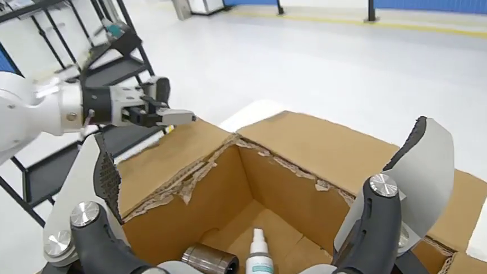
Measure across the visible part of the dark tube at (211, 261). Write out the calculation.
True span ≈ 8.2 cm
Opposite edges: (183, 253), (238, 270)
Span in pixels = √((238 - 183)² + (270 - 253)²) = 58 px
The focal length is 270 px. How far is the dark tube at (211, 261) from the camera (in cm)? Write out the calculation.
Depth = focal length · true span / span in pixels = 270 · 8.2 / 58 = 38.2 cm
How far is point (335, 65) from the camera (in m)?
2.313
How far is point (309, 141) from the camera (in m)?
0.375
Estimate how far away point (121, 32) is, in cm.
38.4
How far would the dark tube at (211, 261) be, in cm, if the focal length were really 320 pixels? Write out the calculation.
Depth = focal length · true span / span in pixels = 320 · 8.2 / 58 = 45.2 cm
